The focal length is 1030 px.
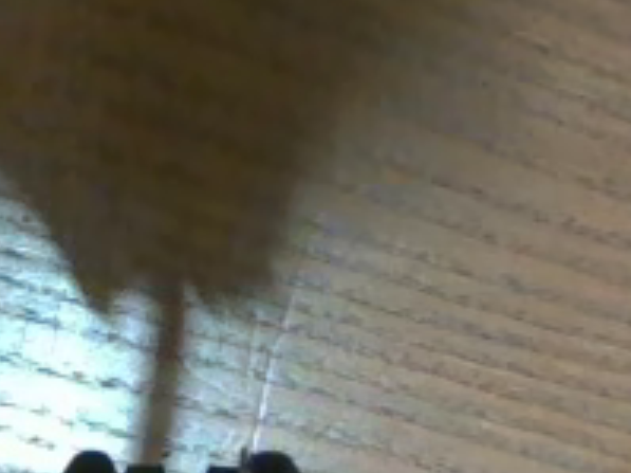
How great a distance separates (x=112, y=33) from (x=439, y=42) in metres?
0.032

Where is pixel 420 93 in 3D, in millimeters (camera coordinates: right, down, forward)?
(10, -14, 105)

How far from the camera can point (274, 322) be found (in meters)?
0.114

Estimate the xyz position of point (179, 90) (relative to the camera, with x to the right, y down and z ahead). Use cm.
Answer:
(-1.3, -1.4, 9.9)

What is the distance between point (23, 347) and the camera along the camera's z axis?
10.9 centimetres

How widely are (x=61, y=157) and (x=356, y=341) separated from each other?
0.129 feet

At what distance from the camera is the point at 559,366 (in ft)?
0.411

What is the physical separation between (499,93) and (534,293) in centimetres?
2.5

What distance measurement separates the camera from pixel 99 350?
0.111 meters

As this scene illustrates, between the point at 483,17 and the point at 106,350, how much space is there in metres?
0.052

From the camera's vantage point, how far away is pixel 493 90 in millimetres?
107

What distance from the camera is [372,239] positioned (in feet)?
0.366

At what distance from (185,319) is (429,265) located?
0.027m

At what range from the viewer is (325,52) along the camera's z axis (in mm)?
101

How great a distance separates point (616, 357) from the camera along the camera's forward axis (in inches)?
4.98

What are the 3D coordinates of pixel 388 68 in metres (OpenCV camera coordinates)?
(0.007, -0.017, 0.103)

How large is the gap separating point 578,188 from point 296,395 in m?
0.038

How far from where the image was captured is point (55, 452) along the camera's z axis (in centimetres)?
11.6
